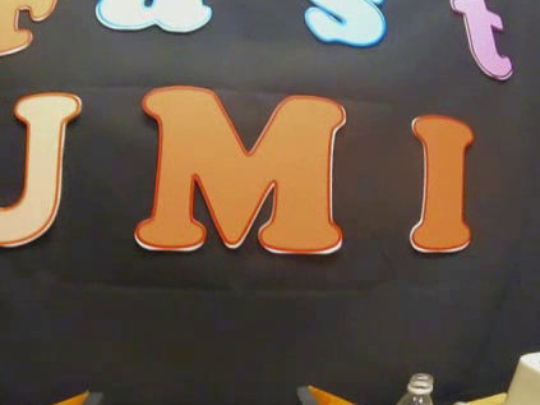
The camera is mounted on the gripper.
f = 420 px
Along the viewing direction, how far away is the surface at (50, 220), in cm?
55.9 centimeters
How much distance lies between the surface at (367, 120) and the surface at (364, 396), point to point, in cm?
56.5 centimeters
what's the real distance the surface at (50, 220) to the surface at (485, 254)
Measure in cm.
77.8 centimeters
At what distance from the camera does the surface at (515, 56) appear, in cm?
71.4 centimeters
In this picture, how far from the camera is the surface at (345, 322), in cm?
65.4 centimeters
